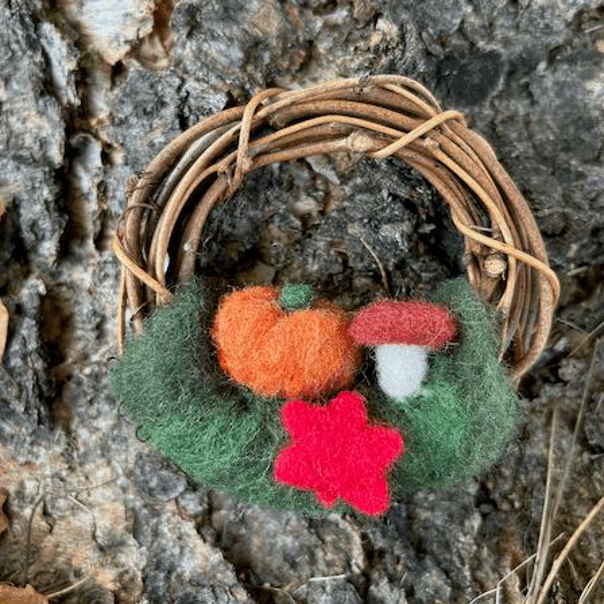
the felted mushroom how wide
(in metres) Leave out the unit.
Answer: 0.020
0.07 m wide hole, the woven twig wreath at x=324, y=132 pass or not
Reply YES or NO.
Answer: NO
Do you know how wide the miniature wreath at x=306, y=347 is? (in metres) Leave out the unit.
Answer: 0.097
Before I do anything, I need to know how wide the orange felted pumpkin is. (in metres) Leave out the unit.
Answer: 0.032
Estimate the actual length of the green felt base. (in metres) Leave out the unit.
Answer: 0.088
